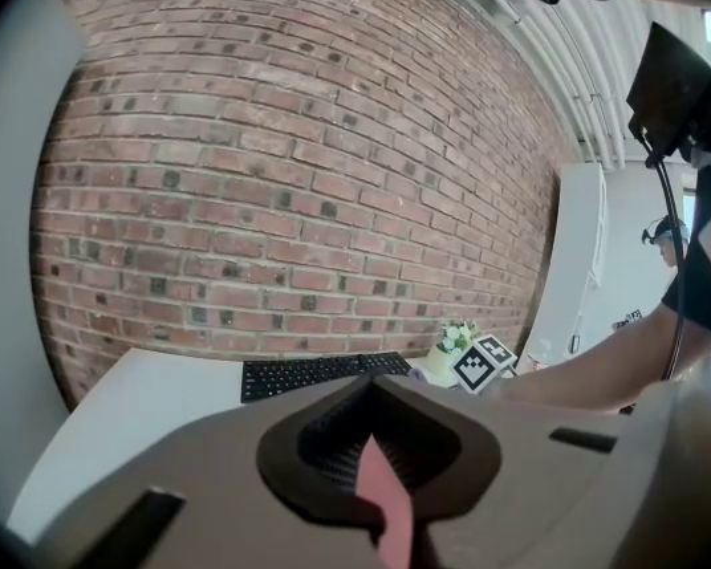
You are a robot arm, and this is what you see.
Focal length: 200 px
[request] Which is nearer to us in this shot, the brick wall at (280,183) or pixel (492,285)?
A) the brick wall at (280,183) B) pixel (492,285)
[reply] A
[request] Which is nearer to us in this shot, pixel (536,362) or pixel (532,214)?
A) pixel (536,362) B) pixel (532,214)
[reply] A
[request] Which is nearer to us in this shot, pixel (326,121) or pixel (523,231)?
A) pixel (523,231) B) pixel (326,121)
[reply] B
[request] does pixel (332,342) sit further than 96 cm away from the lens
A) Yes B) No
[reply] B
